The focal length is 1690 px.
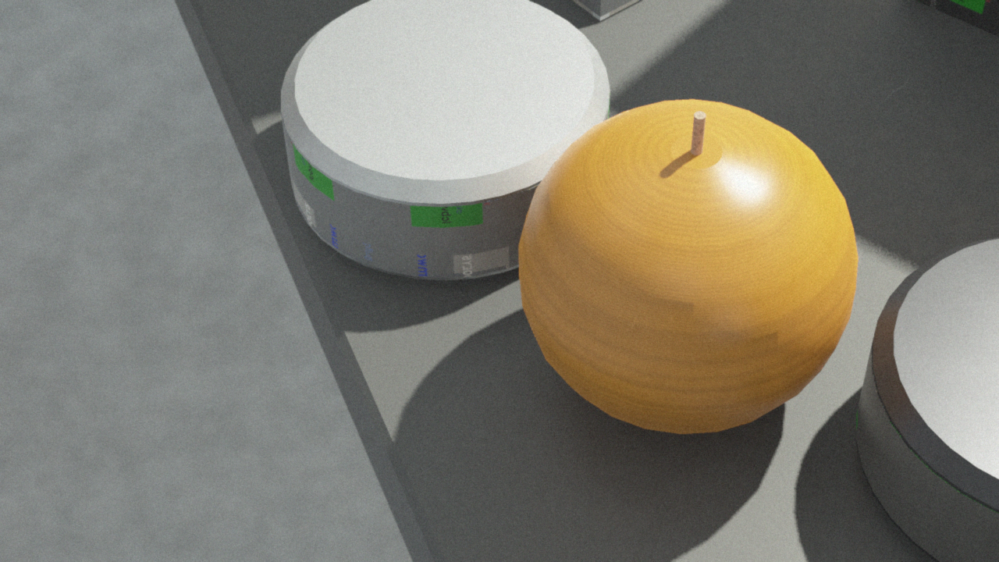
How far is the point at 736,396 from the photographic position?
361 millimetres

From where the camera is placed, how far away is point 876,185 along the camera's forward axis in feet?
1.49

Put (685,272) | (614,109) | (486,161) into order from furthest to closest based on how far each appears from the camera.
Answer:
(614,109), (486,161), (685,272)

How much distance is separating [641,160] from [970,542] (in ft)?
0.35

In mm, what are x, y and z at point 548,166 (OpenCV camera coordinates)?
(12, -28, 413)

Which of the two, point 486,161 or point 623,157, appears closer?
point 623,157

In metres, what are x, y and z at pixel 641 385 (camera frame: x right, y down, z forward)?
(0.030, 0.022, 0.360)

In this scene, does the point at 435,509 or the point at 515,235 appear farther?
the point at 515,235

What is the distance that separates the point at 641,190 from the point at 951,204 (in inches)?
5.11

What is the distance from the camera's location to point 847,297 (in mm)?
369

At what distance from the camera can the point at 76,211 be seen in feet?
5.80

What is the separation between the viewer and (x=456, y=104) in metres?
0.43

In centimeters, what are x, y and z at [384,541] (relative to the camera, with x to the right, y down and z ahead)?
(-10.1, 22.8, 147.8)

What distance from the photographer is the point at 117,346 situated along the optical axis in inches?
64.53

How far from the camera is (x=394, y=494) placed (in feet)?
1.33

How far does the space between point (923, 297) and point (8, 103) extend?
165.6 centimetres

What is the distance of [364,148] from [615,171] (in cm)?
8.0

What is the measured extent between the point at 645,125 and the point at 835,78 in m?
0.13

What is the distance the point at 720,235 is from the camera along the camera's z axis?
1.145 feet

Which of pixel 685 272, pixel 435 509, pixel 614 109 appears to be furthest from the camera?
pixel 614 109

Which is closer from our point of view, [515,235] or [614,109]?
[515,235]

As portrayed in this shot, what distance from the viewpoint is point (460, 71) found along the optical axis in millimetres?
435
